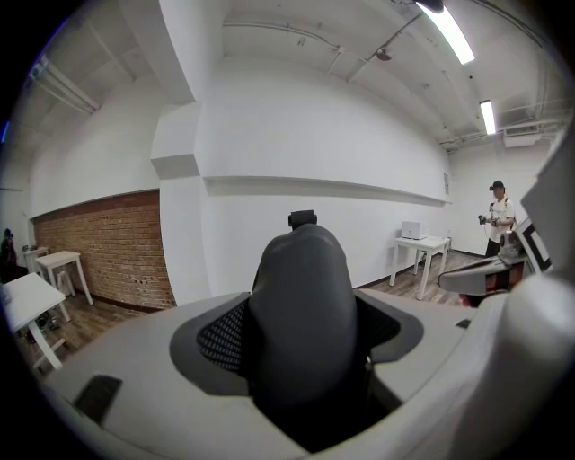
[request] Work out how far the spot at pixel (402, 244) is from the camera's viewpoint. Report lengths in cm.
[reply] 163 centimetres.
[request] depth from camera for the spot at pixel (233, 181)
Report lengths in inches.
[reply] 43 inches.
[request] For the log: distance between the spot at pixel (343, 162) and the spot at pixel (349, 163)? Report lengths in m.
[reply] 0.07 metres.
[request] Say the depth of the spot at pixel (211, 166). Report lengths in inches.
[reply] 35 inches.
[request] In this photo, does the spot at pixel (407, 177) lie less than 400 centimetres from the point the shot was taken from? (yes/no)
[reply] Yes.
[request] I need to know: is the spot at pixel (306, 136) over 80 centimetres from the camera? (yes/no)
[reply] Yes.
